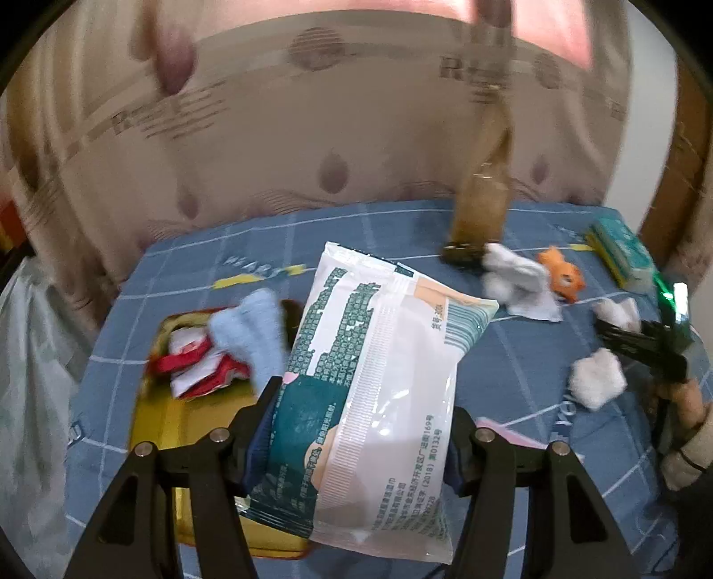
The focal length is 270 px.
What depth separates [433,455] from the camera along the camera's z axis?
0.073m

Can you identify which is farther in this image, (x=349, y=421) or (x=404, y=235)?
(x=404, y=235)

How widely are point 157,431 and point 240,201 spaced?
40.6 cm

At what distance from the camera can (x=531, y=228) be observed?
0.422 metres

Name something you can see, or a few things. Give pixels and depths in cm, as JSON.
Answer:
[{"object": "light blue sock", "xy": [253, 334], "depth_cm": 23.6}, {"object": "yellow tin tray", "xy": [164, 422], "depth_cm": 22.7}]

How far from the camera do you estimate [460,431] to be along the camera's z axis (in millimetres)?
79

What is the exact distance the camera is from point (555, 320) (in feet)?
0.927

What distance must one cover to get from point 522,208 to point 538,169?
0.354ft

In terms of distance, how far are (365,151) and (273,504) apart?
1.576 feet

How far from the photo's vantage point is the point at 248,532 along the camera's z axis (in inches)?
6.46

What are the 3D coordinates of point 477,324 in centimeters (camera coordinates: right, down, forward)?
(5.0, 0.7, 10.1)

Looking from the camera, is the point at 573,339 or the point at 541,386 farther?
the point at 573,339

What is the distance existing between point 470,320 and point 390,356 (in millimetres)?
37

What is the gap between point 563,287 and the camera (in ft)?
0.950

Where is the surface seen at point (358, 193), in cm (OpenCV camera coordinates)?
(1.4, -21.0, 47.8)

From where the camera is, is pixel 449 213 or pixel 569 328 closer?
pixel 569 328

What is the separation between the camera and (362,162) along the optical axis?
431mm

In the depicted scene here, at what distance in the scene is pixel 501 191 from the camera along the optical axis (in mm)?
296
